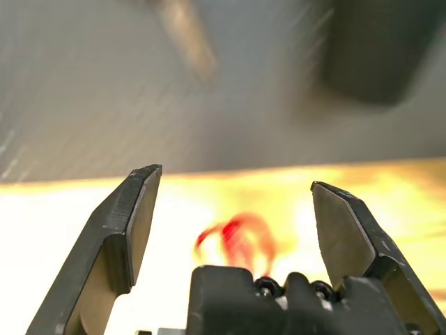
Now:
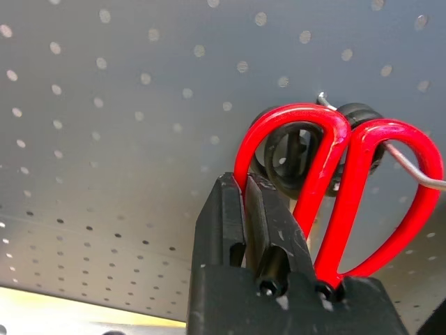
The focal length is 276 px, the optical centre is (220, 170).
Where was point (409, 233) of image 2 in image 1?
out of view
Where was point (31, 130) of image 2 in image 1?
out of view
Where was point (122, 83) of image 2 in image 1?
out of view
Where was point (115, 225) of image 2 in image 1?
[41, 88]
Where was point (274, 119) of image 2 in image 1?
out of view
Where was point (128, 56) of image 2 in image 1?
out of view
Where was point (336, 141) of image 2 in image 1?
out of view
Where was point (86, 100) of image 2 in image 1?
out of view
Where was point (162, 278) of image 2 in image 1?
[117, 135]
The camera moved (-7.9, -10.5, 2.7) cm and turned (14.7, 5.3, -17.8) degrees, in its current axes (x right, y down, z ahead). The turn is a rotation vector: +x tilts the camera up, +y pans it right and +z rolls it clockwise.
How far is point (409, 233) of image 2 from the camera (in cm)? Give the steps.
Same point in image 1: out of view, so can't triangulate
Depth by eye ~ 12.1 cm
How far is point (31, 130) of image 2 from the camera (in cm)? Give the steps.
Same point in image 1: out of view, so can't triangulate
Depth by eye ~ 16.9 cm
